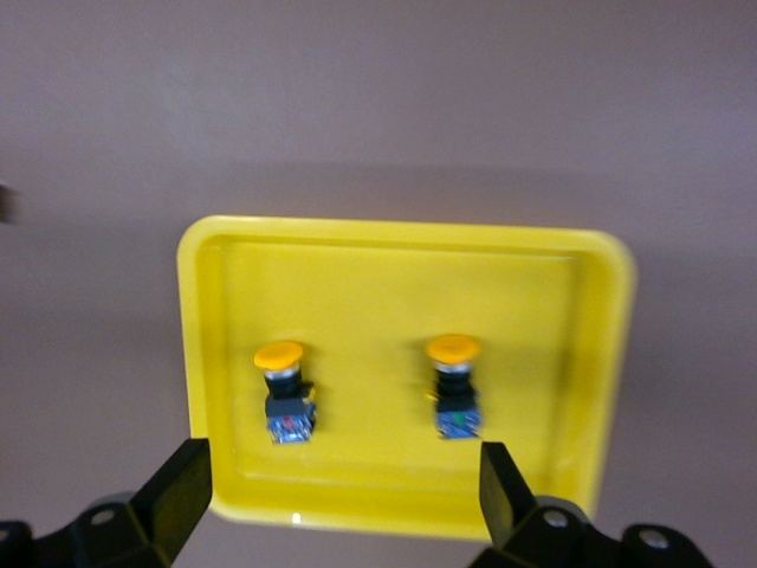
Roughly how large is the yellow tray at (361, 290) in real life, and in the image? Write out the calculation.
Physical size ≈ 33.6 cm
Edge pixels: (186, 369), (615, 388)
Apparent size = √((615 − 186)² + (388 − 369)²) = 429 px
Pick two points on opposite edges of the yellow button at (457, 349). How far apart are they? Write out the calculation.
Physical size ≈ 4.1 cm
Edge pixels: (426, 349), (479, 349)
Apparent size = 479 − 426 = 53 px
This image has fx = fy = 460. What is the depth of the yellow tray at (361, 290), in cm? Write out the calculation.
Depth = focal length × physical size / apparent size = 460 × 33.6 / 429 = 36.0 cm
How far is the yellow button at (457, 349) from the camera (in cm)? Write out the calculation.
Depth = focal length × physical size / apparent size = 460 × 4.1 / 53 = 35.6 cm
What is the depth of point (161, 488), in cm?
11.8
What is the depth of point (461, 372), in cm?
34.6
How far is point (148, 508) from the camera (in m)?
0.112
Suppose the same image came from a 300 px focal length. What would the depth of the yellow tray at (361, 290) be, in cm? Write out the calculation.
Depth = focal length × physical size / apparent size = 300 × 33.6 / 429 = 23.5 cm
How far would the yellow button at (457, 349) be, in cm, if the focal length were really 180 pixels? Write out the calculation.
Depth = focal length × physical size / apparent size = 180 × 4.1 / 53 = 13.9 cm
